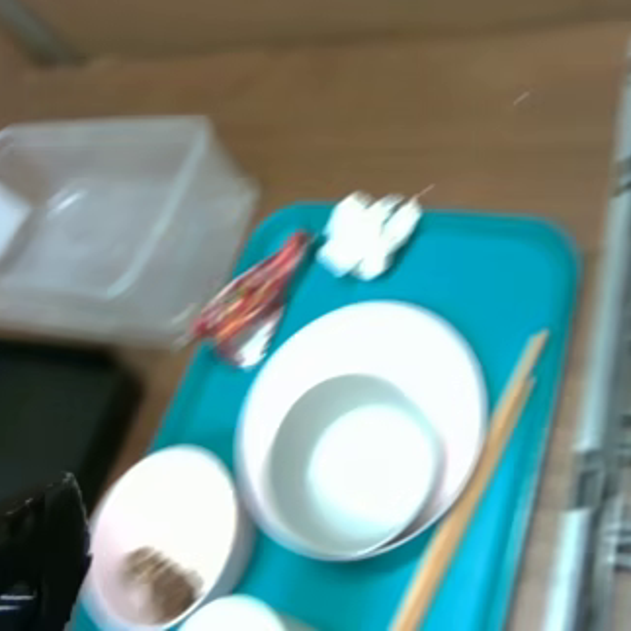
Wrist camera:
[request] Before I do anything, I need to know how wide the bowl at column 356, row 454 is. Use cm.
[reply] 11.5 cm
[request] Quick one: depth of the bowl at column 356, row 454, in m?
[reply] 0.459 m
